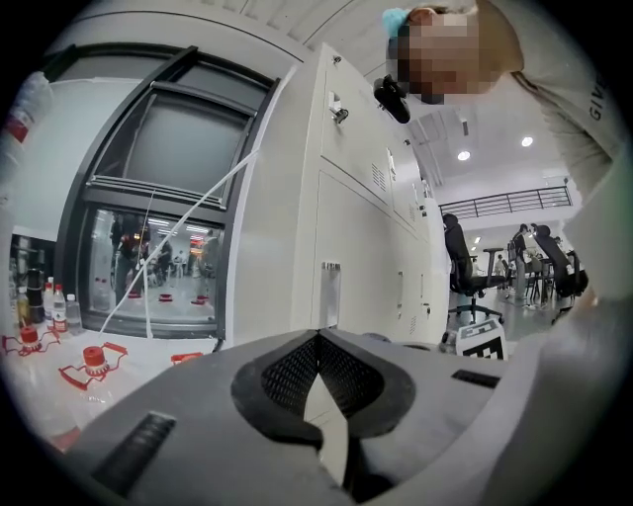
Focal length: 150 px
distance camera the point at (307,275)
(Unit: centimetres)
19.3 cm
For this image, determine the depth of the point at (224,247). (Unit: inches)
28.5 in
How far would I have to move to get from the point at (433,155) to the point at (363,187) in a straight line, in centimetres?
628.3 cm
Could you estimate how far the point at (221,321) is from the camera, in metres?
0.677 m
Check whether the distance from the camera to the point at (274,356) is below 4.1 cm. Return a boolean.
false
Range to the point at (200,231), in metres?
0.684 m
